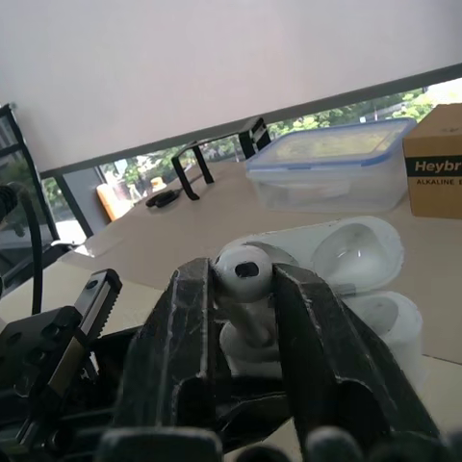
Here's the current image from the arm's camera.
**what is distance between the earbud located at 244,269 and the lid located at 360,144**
15.5 inches

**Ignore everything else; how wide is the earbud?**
0.6 inches

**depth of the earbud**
3.7 inches

